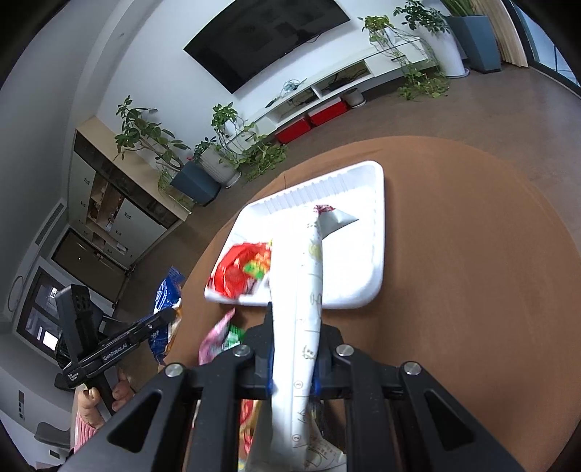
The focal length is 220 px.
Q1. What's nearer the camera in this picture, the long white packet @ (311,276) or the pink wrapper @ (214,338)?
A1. The long white packet.

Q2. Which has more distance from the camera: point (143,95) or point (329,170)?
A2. Point (143,95).

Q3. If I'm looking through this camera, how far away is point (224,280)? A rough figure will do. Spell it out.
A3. Eleven inches.

